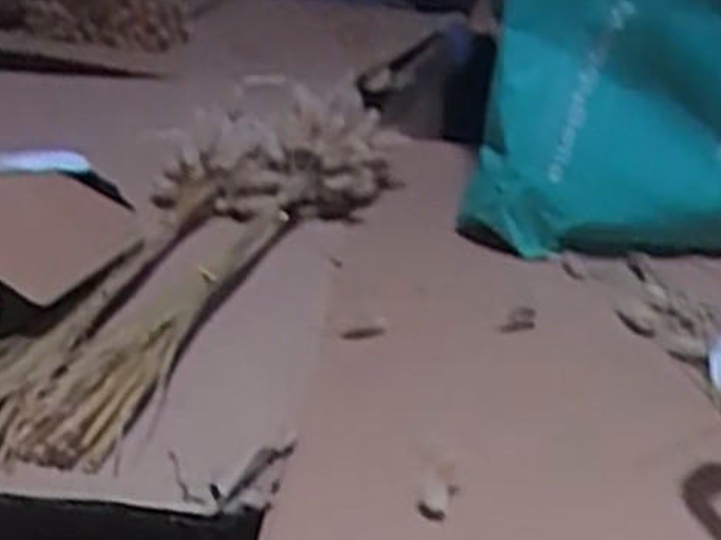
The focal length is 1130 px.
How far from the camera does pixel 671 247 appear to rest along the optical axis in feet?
3.37

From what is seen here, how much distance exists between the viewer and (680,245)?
3.336 feet

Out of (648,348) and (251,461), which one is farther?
(648,348)

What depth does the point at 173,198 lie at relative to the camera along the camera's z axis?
3.467 feet

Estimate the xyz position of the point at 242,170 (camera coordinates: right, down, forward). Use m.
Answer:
(-0.111, -0.094, 1.064)

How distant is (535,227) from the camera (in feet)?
3.22

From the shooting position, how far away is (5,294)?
701mm

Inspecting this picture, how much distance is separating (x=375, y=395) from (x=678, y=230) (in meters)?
0.37

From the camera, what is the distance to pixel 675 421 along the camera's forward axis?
762 mm

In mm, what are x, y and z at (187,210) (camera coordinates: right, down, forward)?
(-161, -55, 1044)

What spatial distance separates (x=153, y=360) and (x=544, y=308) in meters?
0.35

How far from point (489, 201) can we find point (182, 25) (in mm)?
802

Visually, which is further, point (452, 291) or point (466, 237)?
point (466, 237)

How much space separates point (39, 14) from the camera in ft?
5.52

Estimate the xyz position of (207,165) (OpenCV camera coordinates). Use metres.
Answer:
(-0.140, -0.095, 1.031)

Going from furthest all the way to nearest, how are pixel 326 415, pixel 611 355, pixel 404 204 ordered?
pixel 404 204, pixel 611 355, pixel 326 415

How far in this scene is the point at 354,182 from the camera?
104.4 centimetres

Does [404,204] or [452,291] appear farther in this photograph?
[404,204]

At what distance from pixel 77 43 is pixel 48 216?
891 millimetres

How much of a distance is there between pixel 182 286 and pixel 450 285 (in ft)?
0.76

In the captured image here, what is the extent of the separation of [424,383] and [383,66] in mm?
972

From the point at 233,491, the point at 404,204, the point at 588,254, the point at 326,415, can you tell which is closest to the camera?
the point at 233,491

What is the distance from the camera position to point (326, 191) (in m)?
1.04
